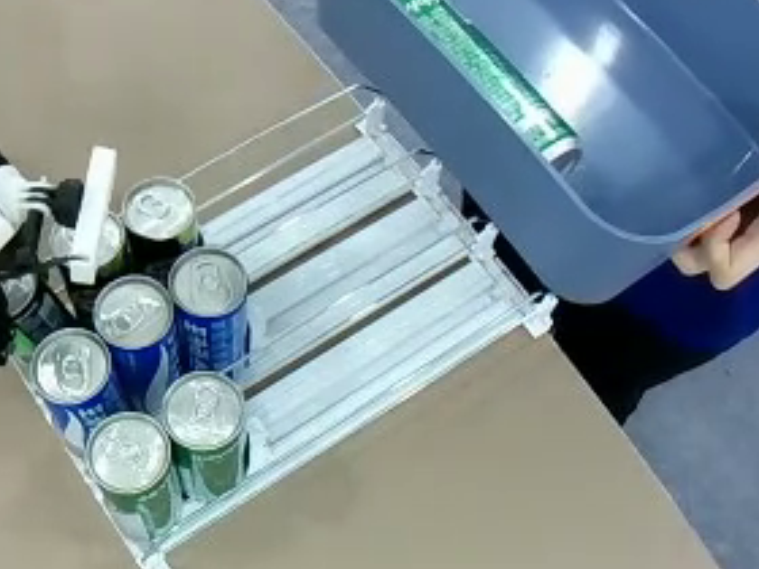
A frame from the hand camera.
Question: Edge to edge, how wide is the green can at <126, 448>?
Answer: 4.4 cm

